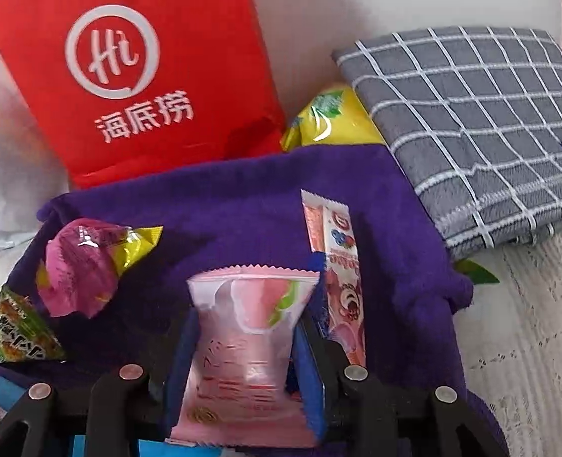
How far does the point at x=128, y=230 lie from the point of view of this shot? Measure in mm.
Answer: 196 millimetres or so.
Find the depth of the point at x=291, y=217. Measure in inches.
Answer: It's roughly 9.2 inches from the lens.
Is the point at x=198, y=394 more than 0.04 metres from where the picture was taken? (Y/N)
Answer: Y
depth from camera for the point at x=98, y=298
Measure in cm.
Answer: The camera is 17.3 centimetres from the point at x=98, y=298.
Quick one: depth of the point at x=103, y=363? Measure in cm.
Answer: That's 16.8 centimetres.
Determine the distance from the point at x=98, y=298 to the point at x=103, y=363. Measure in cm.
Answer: About 4.5 centimetres, straight-line.
